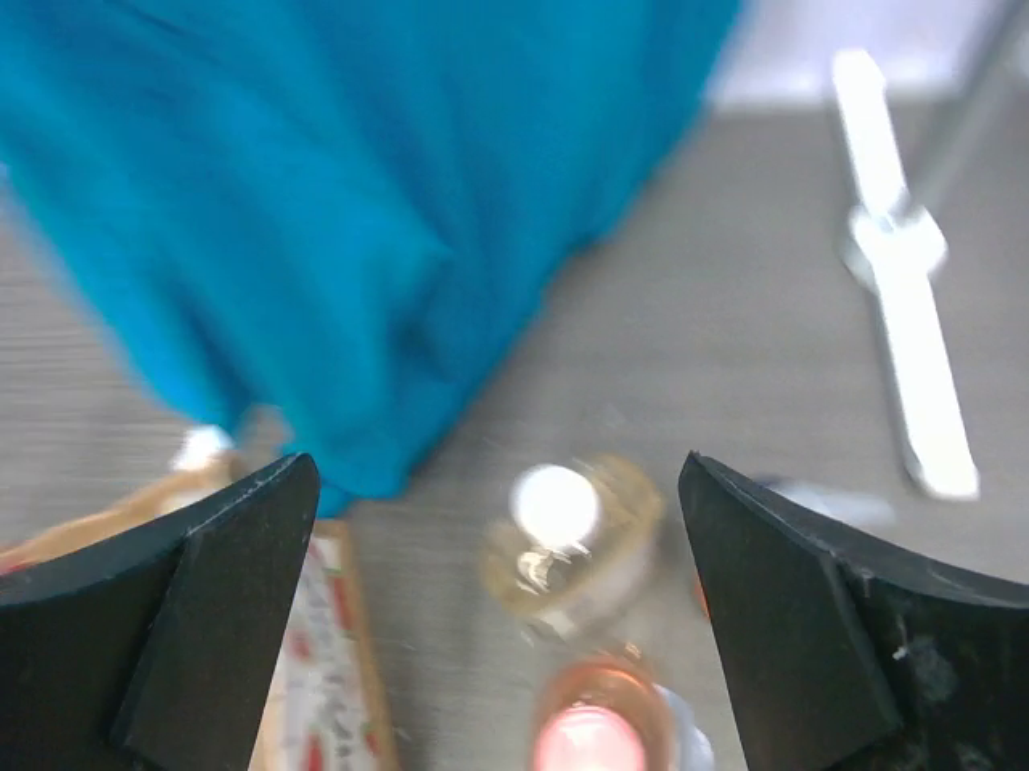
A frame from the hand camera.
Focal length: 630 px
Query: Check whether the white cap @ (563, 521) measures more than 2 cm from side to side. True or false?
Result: True.
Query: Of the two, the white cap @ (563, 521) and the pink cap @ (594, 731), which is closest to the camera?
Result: The pink cap.
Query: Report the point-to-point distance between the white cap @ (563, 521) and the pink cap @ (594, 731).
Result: 7.6 cm.
